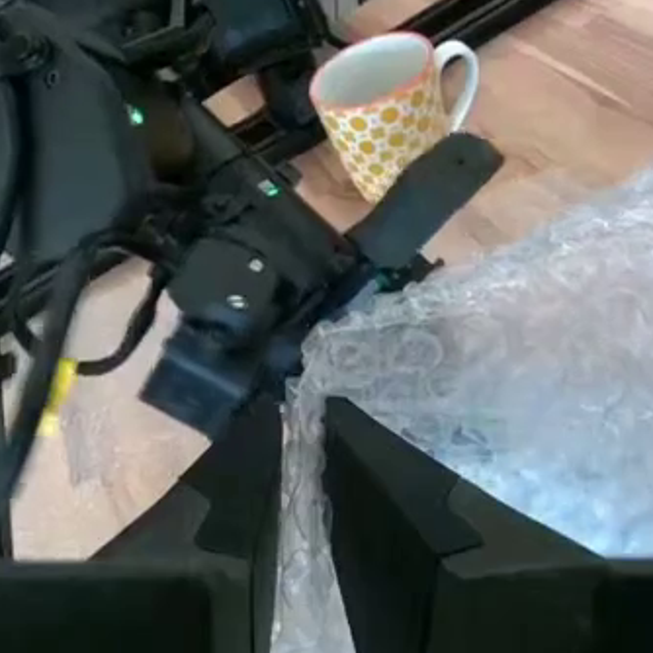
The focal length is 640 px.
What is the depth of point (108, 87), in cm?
19.5
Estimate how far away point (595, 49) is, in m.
0.521
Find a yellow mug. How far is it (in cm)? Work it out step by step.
Pixel: (390, 110)
Opposite edges: (336, 145), (451, 42)
Apparent size = sqrt((451 - 336)^2 + (145 - 42)^2) = 154 px
Actual size ≈ 9.9 cm
Depth = focal length * actual size / apparent size = 640 * 9.9 / 154 = 41.1 cm
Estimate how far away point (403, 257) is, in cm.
21.8
